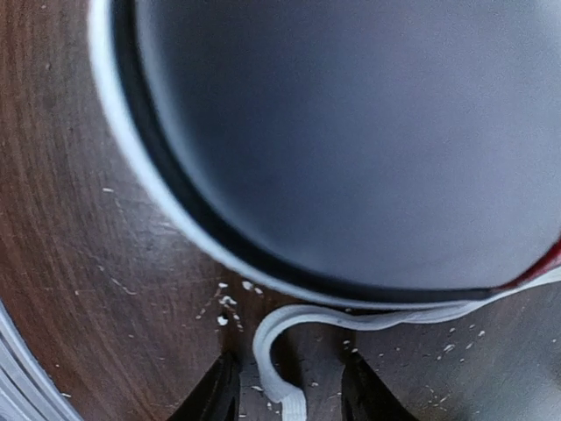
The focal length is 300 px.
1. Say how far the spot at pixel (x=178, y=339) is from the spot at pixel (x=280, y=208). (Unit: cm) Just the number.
6
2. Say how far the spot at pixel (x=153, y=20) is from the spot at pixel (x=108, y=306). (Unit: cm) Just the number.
8
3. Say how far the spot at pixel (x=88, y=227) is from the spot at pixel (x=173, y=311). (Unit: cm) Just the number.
3
